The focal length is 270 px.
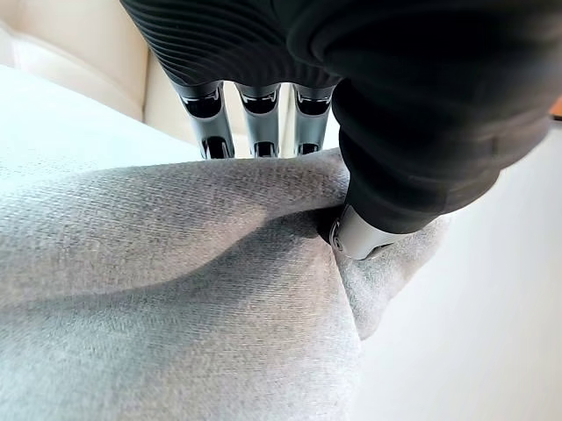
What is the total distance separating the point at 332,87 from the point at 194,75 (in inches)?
1.85

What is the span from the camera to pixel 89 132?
11.8cm

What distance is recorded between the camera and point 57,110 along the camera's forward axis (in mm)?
118

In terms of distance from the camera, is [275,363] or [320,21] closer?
[320,21]

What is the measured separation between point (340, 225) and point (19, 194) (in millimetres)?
93

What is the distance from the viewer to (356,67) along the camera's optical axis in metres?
0.06

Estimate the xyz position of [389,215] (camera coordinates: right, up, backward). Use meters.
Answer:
(0.030, 0.003, -0.081)

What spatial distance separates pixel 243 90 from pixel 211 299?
0.08 metres

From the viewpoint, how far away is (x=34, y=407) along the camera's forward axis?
0.291 feet

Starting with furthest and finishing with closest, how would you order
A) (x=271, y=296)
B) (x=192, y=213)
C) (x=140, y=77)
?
(x=140, y=77) → (x=271, y=296) → (x=192, y=213)

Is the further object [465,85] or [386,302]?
[386,302]

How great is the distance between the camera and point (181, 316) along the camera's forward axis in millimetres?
88

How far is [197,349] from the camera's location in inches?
3.52

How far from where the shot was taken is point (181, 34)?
74 millimetres

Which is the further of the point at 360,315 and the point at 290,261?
the point at 360,315

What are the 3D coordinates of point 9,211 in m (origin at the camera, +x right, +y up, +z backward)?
(-0.077, 0.004, -0.076)

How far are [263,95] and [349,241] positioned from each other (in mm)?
65

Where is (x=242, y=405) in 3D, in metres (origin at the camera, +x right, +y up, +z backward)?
(-0.015, -0.061, -0.094)

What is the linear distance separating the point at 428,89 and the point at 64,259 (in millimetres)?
99

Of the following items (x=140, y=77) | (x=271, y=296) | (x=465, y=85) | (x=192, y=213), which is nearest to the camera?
(x=465, y=85)

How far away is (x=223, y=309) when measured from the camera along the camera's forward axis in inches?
3.51

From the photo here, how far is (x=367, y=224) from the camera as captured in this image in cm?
7.9

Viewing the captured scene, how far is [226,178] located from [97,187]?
34 millimetres
